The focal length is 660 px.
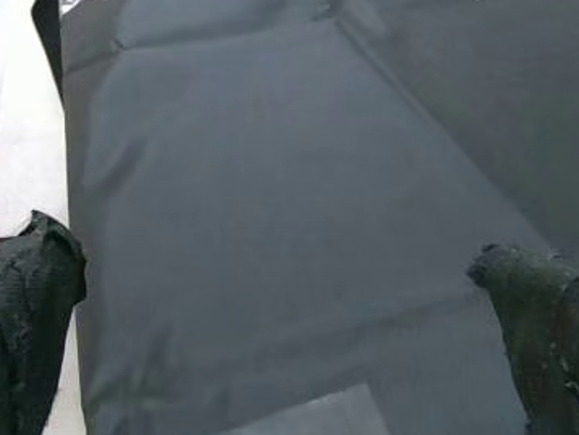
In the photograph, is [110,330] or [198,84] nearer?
[110,330]

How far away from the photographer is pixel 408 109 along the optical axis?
0.946ft

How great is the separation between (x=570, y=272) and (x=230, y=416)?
0.121 metres

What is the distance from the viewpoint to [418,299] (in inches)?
8.21

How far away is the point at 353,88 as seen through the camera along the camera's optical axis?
1.000 feet

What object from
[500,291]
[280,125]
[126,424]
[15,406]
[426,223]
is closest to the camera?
[15,406]

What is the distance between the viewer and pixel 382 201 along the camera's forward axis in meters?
0.245

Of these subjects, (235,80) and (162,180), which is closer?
(162,180)

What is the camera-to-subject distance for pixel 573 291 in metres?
0.083

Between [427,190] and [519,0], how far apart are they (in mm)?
168

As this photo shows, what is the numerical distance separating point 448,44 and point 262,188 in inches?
5.35

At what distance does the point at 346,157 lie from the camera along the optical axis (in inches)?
10.49

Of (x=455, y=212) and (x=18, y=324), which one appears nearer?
(x=18, y=324)

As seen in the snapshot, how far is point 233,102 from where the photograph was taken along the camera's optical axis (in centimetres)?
30.4

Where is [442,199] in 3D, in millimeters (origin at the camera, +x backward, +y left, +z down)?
(-243, -55, -7)

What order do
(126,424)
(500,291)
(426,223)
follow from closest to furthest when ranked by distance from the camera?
(500,291), (126,424), (426,223)

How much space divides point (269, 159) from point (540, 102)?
0.387 feet

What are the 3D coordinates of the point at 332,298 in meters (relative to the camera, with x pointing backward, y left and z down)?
(-0.213, -0.013, 0.025)

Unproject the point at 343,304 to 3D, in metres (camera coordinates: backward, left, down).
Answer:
(-0.210, -0.016, 0.027)

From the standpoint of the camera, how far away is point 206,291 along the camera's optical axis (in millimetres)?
220

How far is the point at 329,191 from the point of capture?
0.252 m

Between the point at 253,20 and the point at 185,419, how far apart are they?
247 mm

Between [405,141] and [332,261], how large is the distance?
0.239 ft
